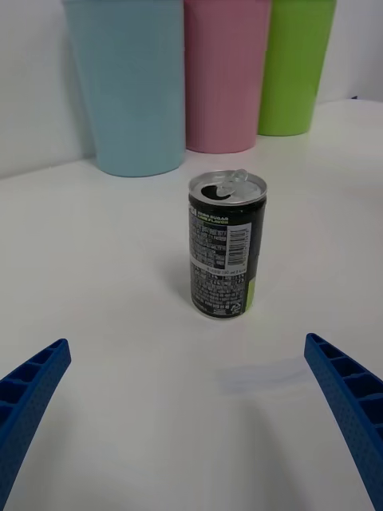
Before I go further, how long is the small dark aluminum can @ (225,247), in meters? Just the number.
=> 0.112
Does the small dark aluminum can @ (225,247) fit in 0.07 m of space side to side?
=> yes
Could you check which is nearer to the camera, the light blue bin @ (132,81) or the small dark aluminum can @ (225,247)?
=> small dark aluminum can
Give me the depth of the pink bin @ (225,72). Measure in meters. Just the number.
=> 0.489
